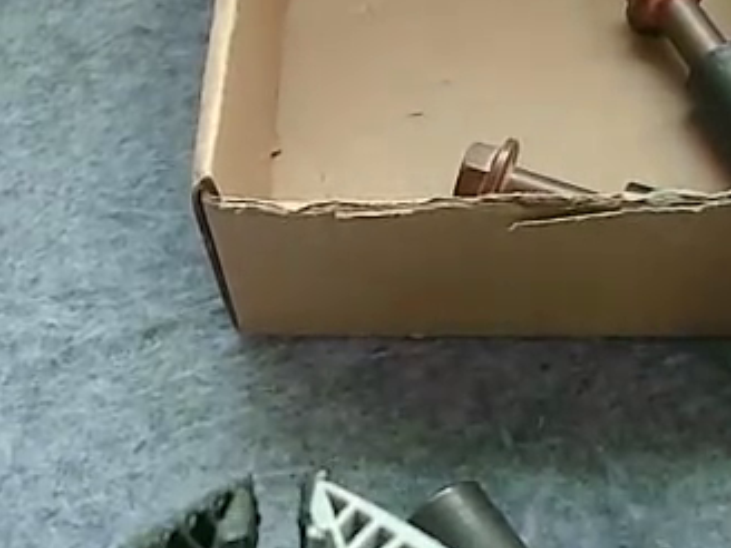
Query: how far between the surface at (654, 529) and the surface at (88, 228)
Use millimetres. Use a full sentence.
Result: The 3D distance between the surface at (654, 529) and the surface at (88, 228) comes to 144 millimetres.
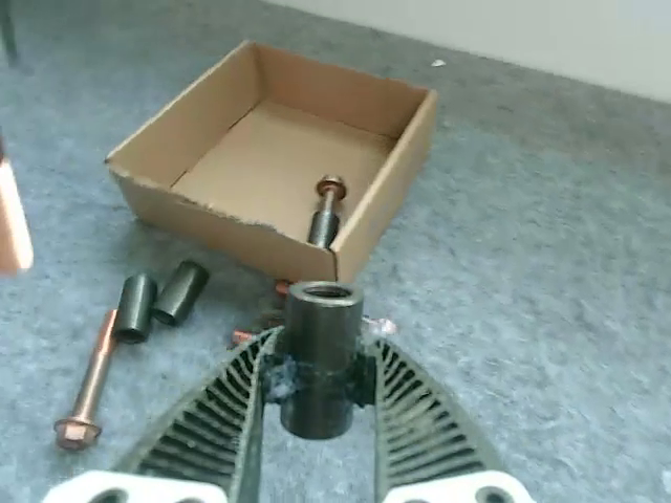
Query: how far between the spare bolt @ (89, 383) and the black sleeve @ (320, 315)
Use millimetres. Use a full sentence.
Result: The 3D distance between the spare bolt @ (89, 383) and the black sleeve @ (320, 315) comes to 184 millimetres.
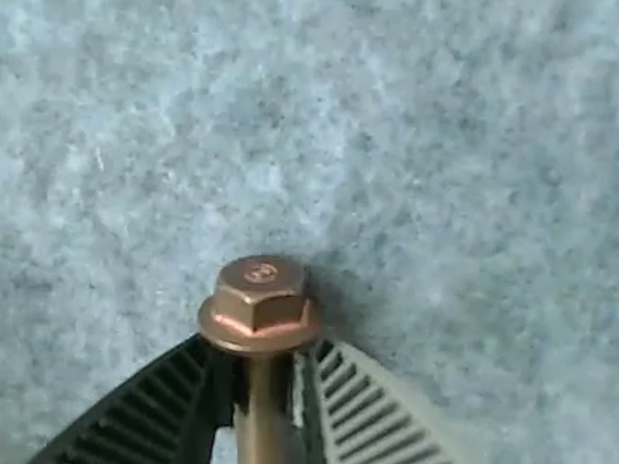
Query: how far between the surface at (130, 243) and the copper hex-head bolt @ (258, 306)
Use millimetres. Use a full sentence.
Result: The 3D distance between the surface at (130, 243) and the copper hex-head bolt @ (258, 306) comes to 28 millimetres.
